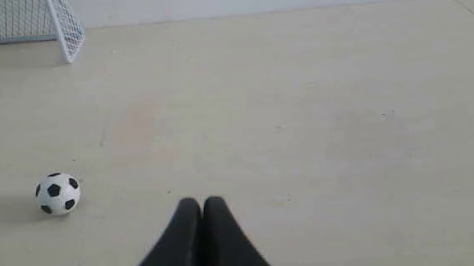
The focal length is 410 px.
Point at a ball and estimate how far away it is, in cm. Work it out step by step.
Location: (58, 190)
Opposite edges: (57, 173), (57, 215)
Span in pixels = 215 - 173 = 42 px
Actual span ≈ 3.6 cm
Distance from the camera = focal length × actual span / span in pixels = 410 × 3.6 / 42 = 35.1 cm
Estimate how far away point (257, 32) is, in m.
0.618
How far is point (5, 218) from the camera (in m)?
0.363
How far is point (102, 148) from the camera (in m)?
0.429
